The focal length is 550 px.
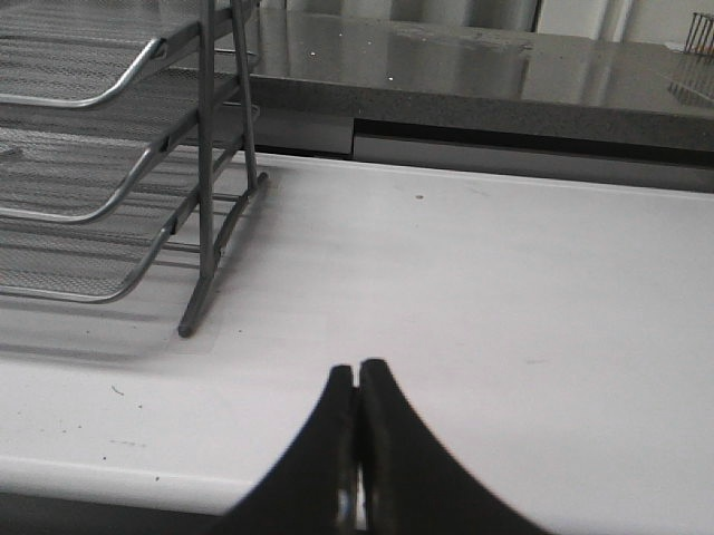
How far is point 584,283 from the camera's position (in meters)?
0.49

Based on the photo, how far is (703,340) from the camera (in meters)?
0.43

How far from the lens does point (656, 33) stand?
3.750 ft

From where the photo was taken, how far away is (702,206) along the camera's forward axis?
65.1 cm

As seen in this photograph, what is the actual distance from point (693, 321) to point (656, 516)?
0.21m

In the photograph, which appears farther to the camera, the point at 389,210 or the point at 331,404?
the point at 389,210

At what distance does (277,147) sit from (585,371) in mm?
461

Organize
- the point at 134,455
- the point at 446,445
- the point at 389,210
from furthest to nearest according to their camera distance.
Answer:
the point at 389,210, the point at 446,445, the point at 134,455

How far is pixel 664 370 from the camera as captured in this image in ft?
1.29

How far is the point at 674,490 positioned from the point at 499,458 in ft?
0.31

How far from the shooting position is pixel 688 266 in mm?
526

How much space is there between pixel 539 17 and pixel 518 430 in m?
1.06

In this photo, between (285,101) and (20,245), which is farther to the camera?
(285,101)

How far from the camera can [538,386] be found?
0.37m

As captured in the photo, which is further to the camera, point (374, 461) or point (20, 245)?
point (20, 245)

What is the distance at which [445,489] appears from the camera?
6.9 cm

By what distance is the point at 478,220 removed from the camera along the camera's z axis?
0.58 metres

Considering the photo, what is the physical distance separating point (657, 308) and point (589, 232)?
0.428 ft

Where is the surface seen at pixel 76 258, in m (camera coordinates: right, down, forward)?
(-0.220, 0.003, 0.439)

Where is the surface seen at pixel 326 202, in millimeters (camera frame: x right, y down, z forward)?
(-29, -56, 588)

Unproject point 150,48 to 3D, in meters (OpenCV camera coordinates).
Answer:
(-0.115, -0.116, 0.312)

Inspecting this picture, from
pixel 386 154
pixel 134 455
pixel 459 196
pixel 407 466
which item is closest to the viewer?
pixel 407 466

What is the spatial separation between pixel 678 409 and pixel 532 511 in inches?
5.59
